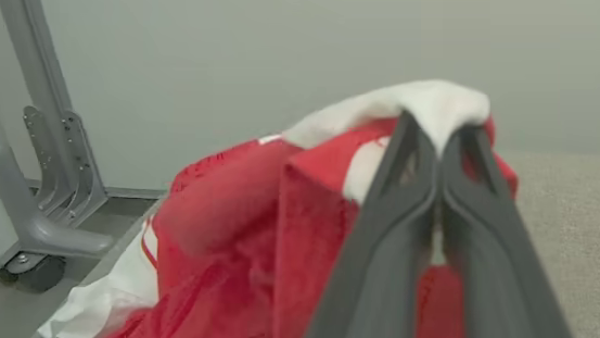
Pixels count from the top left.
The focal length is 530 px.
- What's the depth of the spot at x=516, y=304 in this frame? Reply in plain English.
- About 6.3 centimetres from the camera.
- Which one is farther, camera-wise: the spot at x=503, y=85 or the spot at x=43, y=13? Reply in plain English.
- I think the spot at x=43, y=13.
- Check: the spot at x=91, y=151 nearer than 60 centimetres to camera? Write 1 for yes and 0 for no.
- 0
